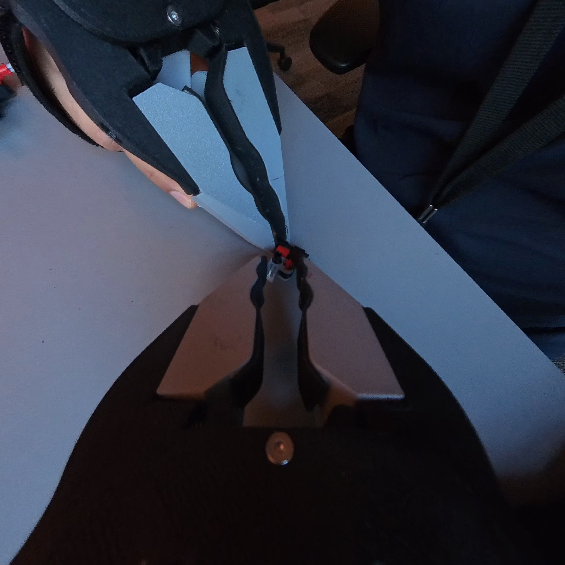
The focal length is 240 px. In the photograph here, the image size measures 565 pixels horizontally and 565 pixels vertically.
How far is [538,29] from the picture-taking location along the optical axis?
11.6 cm

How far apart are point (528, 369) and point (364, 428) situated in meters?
0.169

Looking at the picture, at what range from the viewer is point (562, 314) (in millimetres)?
205

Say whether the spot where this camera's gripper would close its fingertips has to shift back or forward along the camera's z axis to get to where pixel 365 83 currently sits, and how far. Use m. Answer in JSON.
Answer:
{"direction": "forward", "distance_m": 0.076}

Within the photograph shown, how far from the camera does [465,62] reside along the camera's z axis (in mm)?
152

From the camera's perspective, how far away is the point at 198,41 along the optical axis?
0.105 metres

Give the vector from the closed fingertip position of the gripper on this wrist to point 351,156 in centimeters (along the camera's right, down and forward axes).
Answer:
(5.7, -8.8, 4.2)

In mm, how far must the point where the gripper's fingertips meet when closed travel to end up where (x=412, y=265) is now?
96

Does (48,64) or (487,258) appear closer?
(48,64)

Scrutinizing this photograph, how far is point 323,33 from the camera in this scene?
285 millimetres

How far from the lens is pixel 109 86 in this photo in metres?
0.086

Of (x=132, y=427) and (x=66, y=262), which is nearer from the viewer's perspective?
(x=132, y=427)

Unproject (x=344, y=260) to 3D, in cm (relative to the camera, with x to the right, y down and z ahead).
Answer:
(4.4, -1.5, 16.8)

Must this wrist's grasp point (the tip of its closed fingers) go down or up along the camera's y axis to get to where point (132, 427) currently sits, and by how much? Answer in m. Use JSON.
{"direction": "down", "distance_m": 0.050}

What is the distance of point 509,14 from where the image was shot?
12.5 centimetres

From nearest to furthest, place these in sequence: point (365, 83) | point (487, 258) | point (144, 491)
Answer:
point (144, 491) < point (487, 258) < point (365, 83)

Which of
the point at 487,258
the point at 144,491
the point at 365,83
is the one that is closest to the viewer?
the point at 144,491

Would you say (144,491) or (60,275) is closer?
(144,491)

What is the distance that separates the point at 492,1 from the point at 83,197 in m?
0.270

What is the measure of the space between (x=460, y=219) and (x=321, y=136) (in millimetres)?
130

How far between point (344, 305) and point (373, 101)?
22.7cm

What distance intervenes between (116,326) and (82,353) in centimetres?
2.3

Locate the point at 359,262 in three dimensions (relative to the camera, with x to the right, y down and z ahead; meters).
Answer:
(0.055, -0.014, 0.168)

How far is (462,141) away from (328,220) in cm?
9.9

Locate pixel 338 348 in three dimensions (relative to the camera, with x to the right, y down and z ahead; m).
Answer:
(0.018, 0.022, 0.077)

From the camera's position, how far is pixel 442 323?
6.29 inches

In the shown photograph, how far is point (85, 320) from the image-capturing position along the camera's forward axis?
0.144 m
